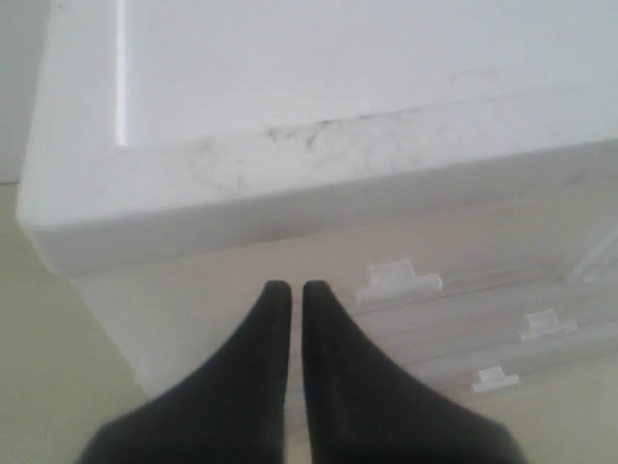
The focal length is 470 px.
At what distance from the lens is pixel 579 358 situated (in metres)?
0.302

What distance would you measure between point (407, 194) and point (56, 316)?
330 millimetres

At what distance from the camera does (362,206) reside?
105 millimetres

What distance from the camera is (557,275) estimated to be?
0.188 metres

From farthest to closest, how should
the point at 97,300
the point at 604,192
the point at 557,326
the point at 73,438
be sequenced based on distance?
1. the point at 73,438
2. the point at 557,326
3. the point at 604,192
4. the point at 97,300

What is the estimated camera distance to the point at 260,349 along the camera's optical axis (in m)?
0.083

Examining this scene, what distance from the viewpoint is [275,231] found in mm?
105

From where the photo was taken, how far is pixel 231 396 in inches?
2.60

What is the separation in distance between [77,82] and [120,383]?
0.845ft

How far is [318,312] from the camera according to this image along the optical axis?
99 millimetres

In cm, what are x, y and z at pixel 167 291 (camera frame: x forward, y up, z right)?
(13.1, -2.2, -3.8)

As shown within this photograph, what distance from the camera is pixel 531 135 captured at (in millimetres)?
107

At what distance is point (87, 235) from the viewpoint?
94 mm

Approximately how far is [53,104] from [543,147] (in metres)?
0.113

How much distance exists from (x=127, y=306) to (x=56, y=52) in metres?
0.069

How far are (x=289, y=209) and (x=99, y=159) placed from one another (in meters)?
0.042

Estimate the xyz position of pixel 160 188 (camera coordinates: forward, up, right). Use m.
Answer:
(0.097, 0.005, -0.030)

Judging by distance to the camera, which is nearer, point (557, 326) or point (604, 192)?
point (604, 192)

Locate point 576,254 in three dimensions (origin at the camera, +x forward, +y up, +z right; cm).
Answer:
(17.5, -1.6, 9.8)

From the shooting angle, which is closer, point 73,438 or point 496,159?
point 496,159

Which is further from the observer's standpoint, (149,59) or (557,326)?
(557,326)

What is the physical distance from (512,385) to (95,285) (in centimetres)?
28.8

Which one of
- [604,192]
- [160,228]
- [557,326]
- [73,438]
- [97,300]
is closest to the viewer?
[160,228]
